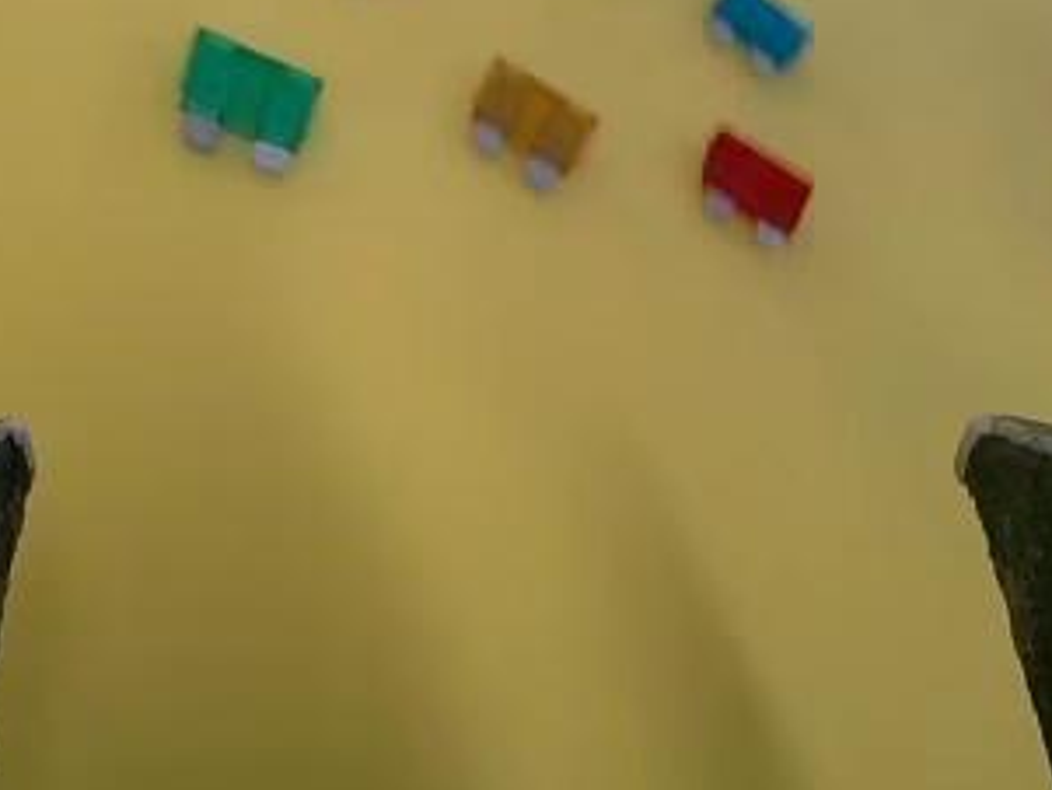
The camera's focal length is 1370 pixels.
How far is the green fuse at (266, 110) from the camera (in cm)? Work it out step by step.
Actual size ≈ 1.9 cm
Edges: (181, 81), (313, 127)
Apparent size = √((313 - 181)² + (127 - 81)²) = 140 px
Distance = focal length · actual size / apparent size = 1370 · 1.9 / 140 = 18.6 cm
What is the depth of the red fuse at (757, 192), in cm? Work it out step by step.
Actual size ≈ 1.9 cm
Edges: (705, 162), (802, 218)
Apparent size = √((802 - 705)² + (218 - 162)²) = 112 px
Distance = focal length · actual size / apparent size = 1370 · 1.9 / 112 = 23.2 cm
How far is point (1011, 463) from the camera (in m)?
0.095
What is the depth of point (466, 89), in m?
0.216
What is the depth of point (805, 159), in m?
0.239
